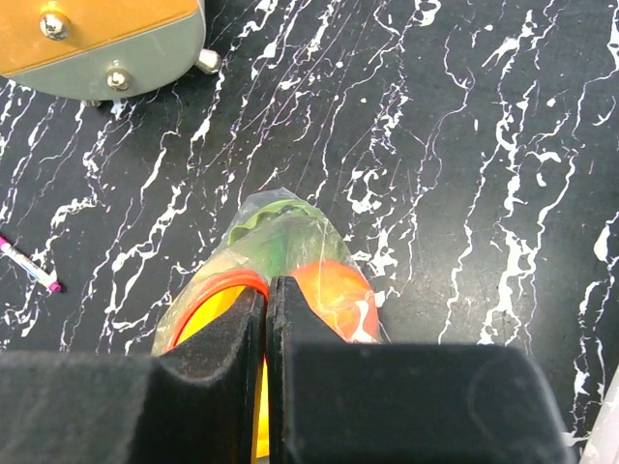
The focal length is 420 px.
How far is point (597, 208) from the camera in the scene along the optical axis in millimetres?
321

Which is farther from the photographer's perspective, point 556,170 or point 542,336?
point 556,170

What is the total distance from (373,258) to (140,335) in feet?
0.769

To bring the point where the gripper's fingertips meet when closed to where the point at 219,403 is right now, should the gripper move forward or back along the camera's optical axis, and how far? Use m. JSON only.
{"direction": "back", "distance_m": 0.091}

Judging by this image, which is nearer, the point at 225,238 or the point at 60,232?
the point at 225,238

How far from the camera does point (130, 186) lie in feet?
1.461

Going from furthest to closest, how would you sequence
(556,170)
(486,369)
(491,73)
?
(491,73), (556,170), (486,369)

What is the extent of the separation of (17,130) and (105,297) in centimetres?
27.4

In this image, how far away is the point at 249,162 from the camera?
1.351ft

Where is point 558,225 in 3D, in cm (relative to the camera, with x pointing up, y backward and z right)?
(0.5, -32.5, 18.9)

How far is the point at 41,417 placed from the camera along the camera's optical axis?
0.029 m

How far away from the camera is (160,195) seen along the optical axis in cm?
43.1

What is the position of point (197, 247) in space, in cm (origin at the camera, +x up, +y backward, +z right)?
(-1.6, -40.4, -10.9)

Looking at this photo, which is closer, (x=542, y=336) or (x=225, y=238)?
(x=542, y=336)

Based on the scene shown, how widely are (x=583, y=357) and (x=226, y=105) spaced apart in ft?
1.251

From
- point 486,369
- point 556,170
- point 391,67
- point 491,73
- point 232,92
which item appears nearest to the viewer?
point 486,369

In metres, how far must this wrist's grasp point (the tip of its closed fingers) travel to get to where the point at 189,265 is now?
0.273

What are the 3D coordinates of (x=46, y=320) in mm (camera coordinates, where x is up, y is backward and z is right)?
(-94, -432, -280)

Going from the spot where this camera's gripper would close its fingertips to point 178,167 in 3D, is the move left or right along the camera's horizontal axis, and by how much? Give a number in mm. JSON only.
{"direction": "left", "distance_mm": 123}

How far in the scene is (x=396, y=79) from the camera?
0.391m

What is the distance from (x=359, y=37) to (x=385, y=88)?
65 millimetres

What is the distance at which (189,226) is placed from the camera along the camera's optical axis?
41.2cm

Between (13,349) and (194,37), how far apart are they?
1.239 ft

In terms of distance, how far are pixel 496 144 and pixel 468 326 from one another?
15.1 cm

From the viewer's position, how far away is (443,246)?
34.3 centimetres

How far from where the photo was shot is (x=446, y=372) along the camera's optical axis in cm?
3.3

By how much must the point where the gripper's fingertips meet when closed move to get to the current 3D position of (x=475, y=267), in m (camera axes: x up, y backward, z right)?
(-0.009, -0.184, 0.144)
